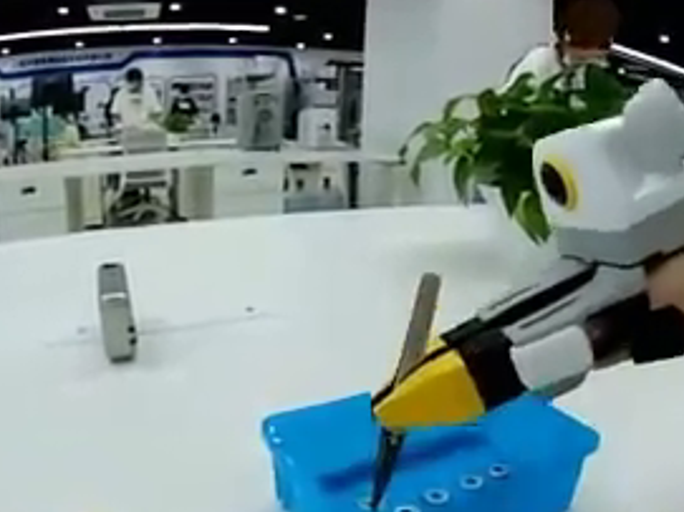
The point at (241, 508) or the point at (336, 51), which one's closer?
The point at (241, 508)

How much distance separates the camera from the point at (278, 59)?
Approx. 5.19 metres

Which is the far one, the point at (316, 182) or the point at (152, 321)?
The point at (316, 182)

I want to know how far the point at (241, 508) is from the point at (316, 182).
Approx. 3.77 metres

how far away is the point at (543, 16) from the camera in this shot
Approx. 2.98 metres

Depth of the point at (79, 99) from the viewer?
Approx. 4.74 metres

